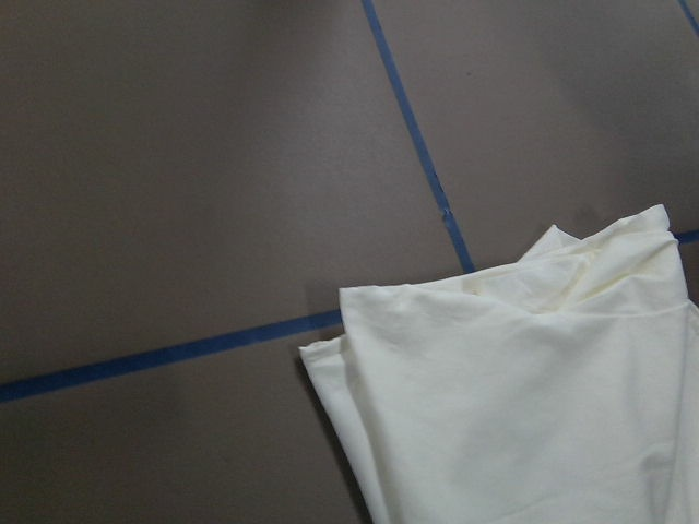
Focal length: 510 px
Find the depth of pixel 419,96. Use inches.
It's about 16.8 in away.
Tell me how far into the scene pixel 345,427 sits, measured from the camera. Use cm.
30.5 cm or so.
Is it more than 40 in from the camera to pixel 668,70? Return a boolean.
false
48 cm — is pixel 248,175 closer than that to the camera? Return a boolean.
true
